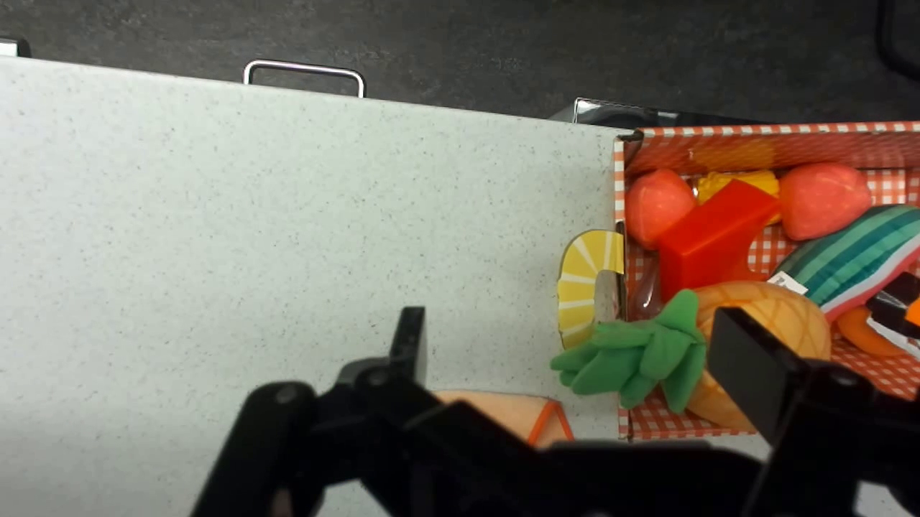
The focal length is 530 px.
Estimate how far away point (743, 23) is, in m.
1.222
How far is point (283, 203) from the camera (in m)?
0.377
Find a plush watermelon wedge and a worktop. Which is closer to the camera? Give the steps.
Plush watermelon wedge: pixel (855, 252), depth ≈ 34.2 cm
Worktop: pixel (287, 216), depth ≈ 37.8 cm
Compare the depths: 34.2 < 37.8
Closer to the camera: plush watermelon wedge
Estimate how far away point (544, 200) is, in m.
0.384
